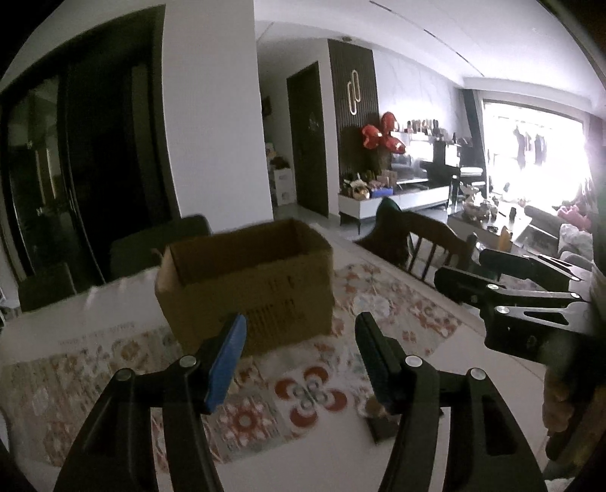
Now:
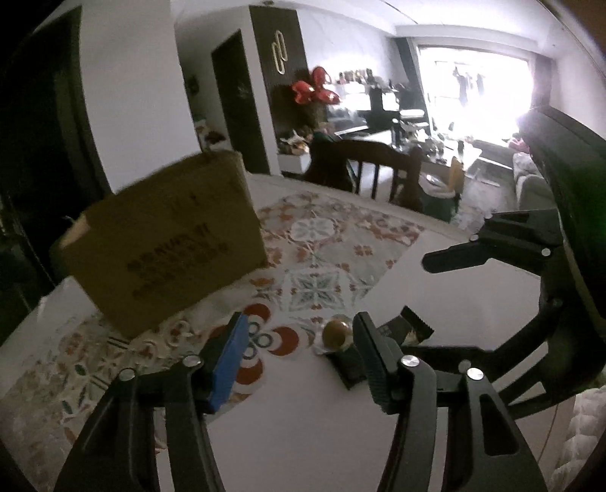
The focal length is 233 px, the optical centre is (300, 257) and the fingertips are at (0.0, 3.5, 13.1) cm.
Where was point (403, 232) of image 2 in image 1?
[444, 324]
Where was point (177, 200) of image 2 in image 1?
[275, 279]
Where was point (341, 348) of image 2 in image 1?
[377, 415]
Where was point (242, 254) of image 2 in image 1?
[313, 323]
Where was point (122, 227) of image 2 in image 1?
[223, 290]
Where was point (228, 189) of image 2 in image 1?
[318, 275]
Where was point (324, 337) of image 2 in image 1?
[367, 404]
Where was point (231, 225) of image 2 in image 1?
[314, 303]
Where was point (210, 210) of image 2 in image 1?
[299, 289]
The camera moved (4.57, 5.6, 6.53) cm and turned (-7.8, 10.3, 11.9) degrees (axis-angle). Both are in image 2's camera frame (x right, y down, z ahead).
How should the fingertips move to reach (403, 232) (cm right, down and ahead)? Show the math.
In image 1: (444, 324)
Lens distortion: too large to triangulate
Depth ≈ 32.3 cm
Right of the camera ≈ 15.5 cm
Down from the camera ≈ -3.8 cm
From the fingertips = (right, down, depth) - fingertips = (15.5, -3.8, 32.3) - (0.0, 3.5, 13.1) = (15.5, -7.3, 19.2) cm
Between the fingers? no
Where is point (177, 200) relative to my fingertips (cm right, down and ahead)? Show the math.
In image 1: (275, 279)
Lens distortion: too large to triangulate
Depth ≈ 20.4 cm
Right of the camera ≈ -12.2 cm
Down from the camera ≈ -5.7 cm
From the fingertips = (right, down, depth) - fingertips = (-12.2, -5.7, 20.4) - (0.0, 3.5, 13.1) = (-12.2, -9.2, 7.3) cm
Between the fingers? no
